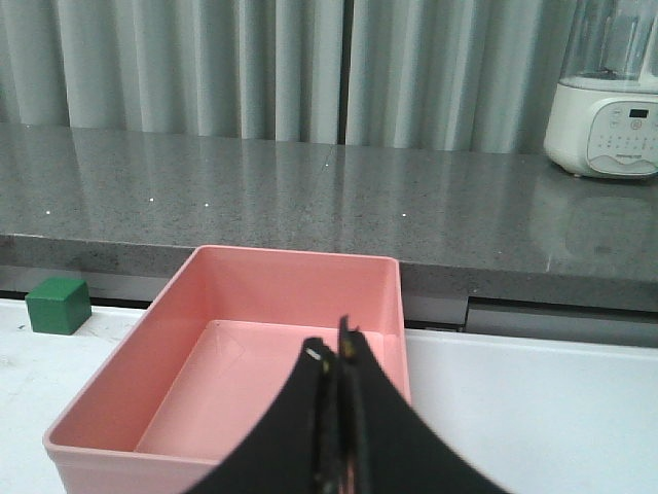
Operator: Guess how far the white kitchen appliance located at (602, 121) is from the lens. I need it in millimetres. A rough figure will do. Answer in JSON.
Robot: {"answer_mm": 910}
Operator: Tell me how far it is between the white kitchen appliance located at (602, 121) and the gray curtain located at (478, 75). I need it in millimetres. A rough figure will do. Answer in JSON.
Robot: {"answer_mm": 307}
